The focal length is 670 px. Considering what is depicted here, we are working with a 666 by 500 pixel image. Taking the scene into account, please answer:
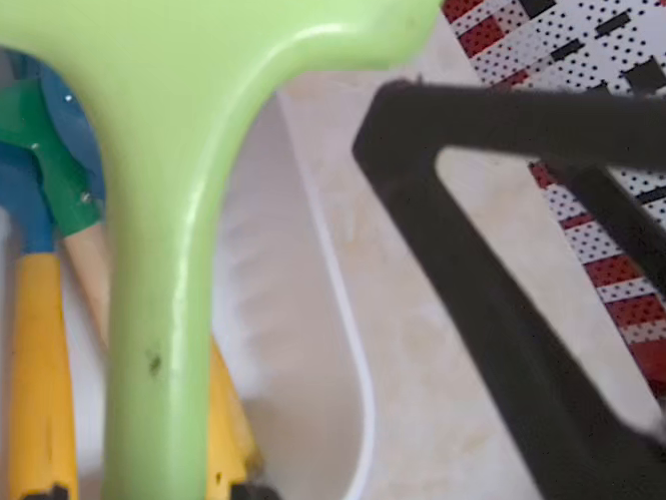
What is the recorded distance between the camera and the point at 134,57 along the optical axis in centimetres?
7.0

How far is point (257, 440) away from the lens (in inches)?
11.98

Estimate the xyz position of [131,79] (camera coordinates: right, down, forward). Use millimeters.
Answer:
(-22, -17, 71)

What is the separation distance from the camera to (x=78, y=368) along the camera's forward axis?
0.263m

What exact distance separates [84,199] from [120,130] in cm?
18.5

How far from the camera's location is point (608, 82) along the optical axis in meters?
0.538

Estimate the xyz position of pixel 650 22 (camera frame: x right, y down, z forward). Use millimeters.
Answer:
(200, -145, 507)

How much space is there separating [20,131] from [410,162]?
0.535ft

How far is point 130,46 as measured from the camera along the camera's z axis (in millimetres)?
70

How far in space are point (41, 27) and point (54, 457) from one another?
198 millimetres

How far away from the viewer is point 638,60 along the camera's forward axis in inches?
20.47

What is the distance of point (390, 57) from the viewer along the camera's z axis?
85mm

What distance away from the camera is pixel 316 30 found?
0.077m

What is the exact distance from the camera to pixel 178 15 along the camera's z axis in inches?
2.77

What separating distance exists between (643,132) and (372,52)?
3.9 centimetres

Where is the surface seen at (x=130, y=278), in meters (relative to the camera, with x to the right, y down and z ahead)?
(-0.023, 0.003, 0.074)
